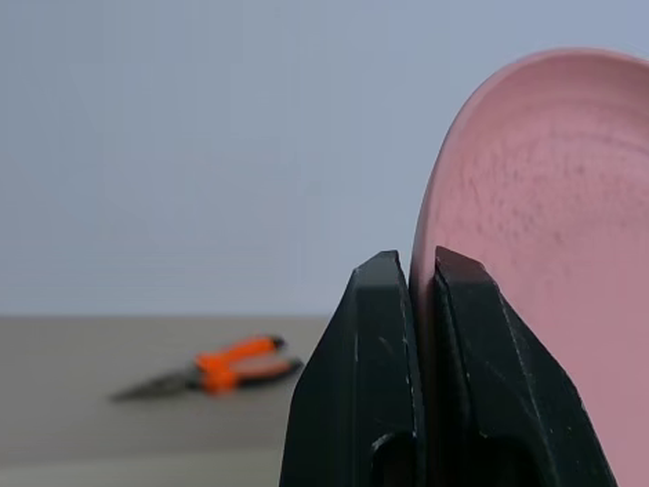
camera-to-plate near (638, 302) distance: 144 millimetres
the plate near (638, 302) → the surface at (557, 326) length: 35 millimetres
depth to the surface at (367, 306): 74 millimetres
farthest of the surface at (586, 311) and the surface at (623, 60): the surface at (623, 60)
more distant of the surface at (557, 326) / the surface at (207, 373): the surface at (207, 373)
distance from camera to the surface at (467, 236): 125 millimetres
spatial distance the surface at (586, 311) to the surface at (638, 174): 59 millimetres
